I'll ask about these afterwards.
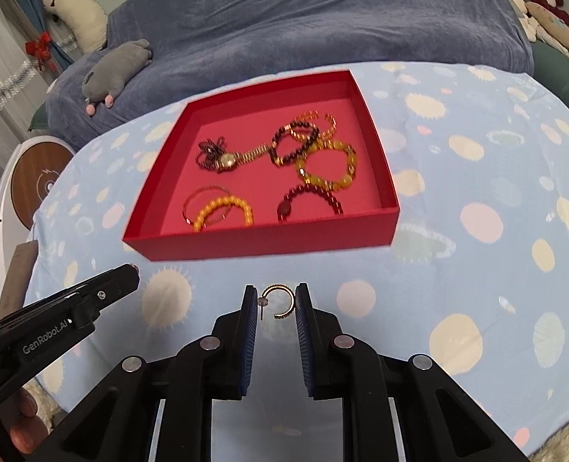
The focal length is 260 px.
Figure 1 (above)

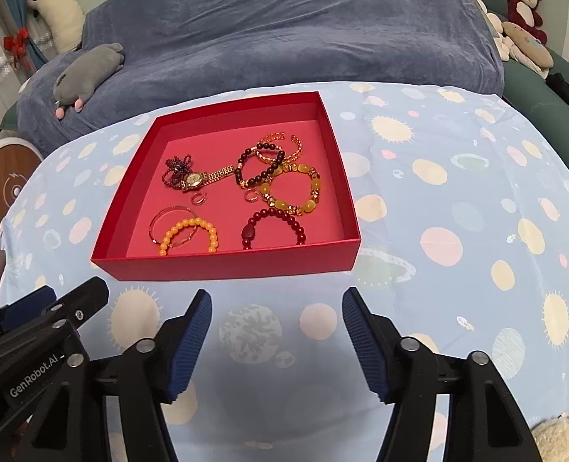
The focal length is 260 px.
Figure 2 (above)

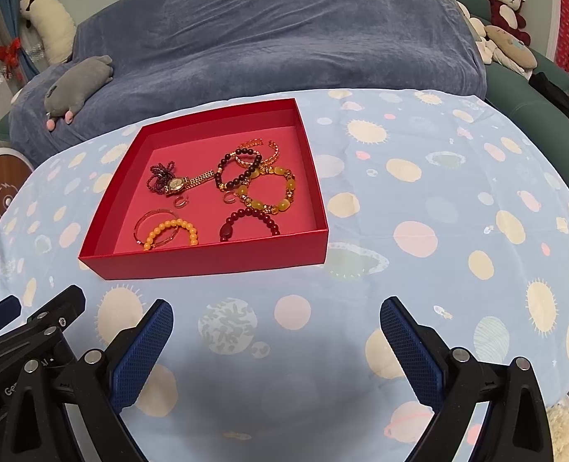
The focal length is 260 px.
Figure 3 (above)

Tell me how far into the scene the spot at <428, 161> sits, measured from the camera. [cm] The spot at <428, 161> sits about 30.6 cm away.
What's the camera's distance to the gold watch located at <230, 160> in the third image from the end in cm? It's about 29.0 cm away.
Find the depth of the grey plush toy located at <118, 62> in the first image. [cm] The depth is 82.8 cm.
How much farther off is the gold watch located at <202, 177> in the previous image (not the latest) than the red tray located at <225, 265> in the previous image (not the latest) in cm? Approximately 8.9 cm.
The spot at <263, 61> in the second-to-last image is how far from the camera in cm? Roughly 72.9 cm from the viewpoint.
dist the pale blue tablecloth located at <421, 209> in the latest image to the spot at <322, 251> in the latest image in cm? I get 13.6 cm.
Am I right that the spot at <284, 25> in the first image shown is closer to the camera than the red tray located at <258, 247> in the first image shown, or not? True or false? False
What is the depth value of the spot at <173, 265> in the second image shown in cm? About 19.9 cm.
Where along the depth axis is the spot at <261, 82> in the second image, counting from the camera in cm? Approximately 76.8 cm.
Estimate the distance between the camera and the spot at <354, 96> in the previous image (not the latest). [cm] Roughly 39.3 cm from the viewpoint.
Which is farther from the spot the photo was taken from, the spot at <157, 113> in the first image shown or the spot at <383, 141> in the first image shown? The more distant is the spot at <157, 113> in the first image shown.
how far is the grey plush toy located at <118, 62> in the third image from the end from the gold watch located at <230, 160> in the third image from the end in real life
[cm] Just about 114.2 cm.
